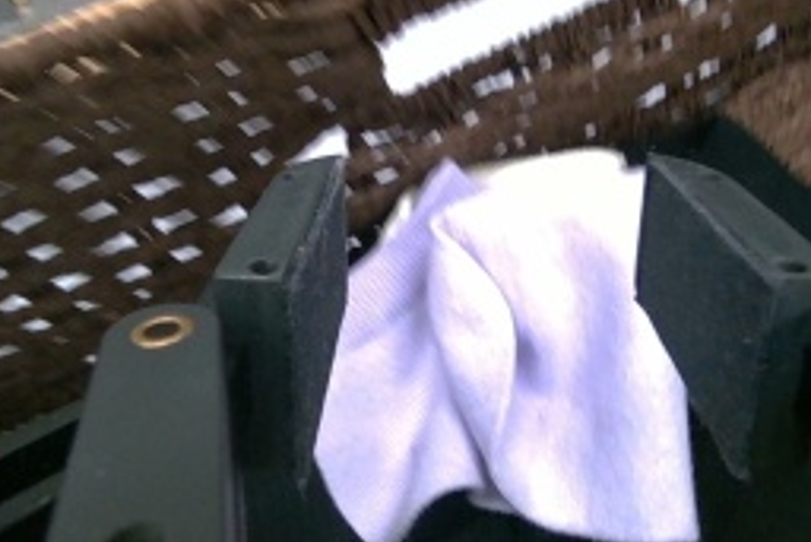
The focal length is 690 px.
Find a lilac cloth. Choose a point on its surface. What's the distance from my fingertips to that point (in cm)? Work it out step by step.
Where the fingertips would meet: at (480, 217), depth ~ 11.4 cm
Lilac cloth: at (508, 397), depth ~ 15.9 cm
Forward = object depth - fingertip depth = 15.9 - 11.4 = 4.5 cm
Right of the fingertips ~ 1.0 cm
Down from the fingertips ~ 4.5 cm
Straight-line distance = sqrt(forward**2 + right**2 + down**2) = sqrt(4.5**2 + 1.0**2 + 4.5**2) = 6.4 cm
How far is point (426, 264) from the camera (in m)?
0.182
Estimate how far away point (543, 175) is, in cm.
20.3
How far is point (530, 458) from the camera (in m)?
0.156
